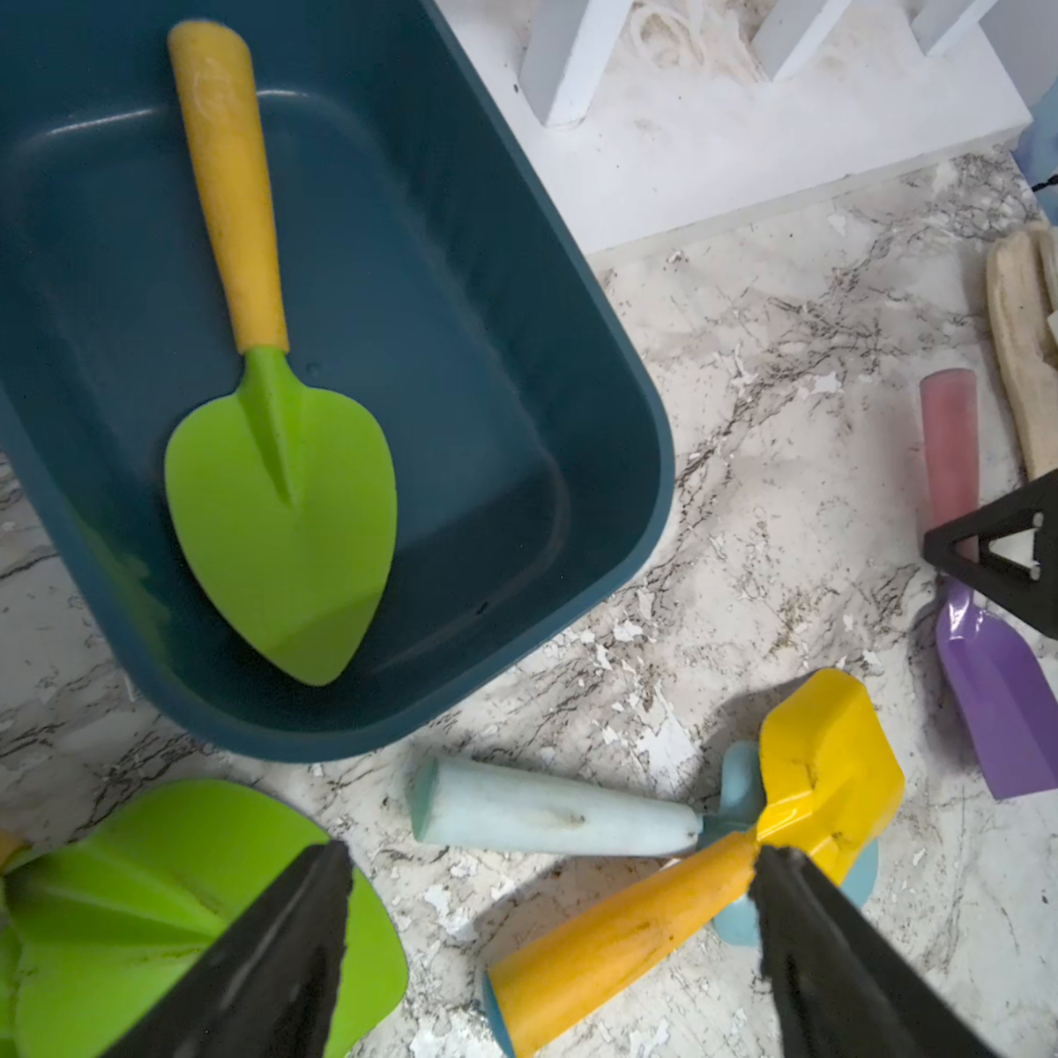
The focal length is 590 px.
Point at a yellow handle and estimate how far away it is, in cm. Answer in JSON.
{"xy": [210, 53], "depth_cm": 19.7}
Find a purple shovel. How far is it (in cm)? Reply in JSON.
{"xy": [1015, 721], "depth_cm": 28.2}
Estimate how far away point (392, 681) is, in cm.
19.9
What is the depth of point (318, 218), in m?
0.238
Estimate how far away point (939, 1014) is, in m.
0.062
